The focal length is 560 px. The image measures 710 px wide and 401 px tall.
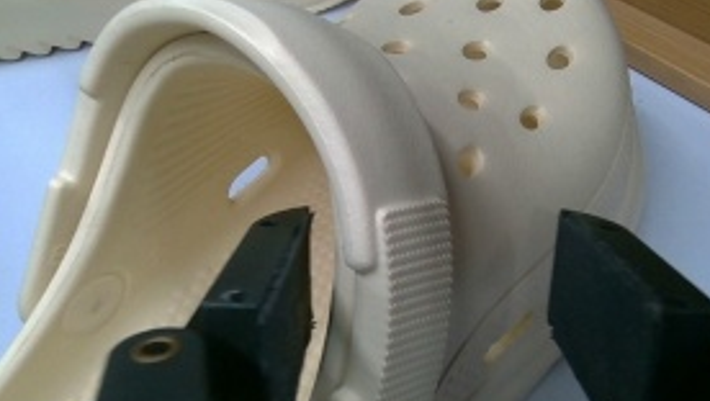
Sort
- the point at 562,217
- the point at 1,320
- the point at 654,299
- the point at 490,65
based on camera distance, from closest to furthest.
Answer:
the point at 654,299, the point at 562,217, the point at 490,65, the point at 1,320

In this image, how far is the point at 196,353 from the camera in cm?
6.4

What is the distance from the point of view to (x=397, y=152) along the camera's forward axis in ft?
0.28

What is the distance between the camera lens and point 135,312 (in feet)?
0.49

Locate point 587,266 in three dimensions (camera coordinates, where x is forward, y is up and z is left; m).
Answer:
(0.085, -0.010, -0.036)

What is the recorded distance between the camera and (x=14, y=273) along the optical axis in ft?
0.70

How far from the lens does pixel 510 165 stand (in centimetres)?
12.1

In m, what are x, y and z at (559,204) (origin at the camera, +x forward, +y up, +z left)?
(0.122, -0.001, -0.045)

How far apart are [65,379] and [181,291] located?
34mm

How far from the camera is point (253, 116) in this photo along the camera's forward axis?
14.1 cm

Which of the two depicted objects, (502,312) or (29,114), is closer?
(502,312)

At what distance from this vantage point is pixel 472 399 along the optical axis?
121 millimetres

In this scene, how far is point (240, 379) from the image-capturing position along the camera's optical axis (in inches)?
2.79

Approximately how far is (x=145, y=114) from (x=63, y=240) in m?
0.04

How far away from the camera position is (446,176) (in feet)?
0.36

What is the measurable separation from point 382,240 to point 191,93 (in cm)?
6.8

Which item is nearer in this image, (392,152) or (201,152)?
(392,152)

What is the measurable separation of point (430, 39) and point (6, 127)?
221mm

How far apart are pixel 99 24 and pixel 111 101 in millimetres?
186

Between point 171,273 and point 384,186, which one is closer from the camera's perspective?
point 384,186

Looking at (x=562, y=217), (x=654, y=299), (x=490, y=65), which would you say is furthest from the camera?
(x=490, y=65)

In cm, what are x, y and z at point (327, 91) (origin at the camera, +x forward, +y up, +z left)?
(8.3, 1.6, 0.4)
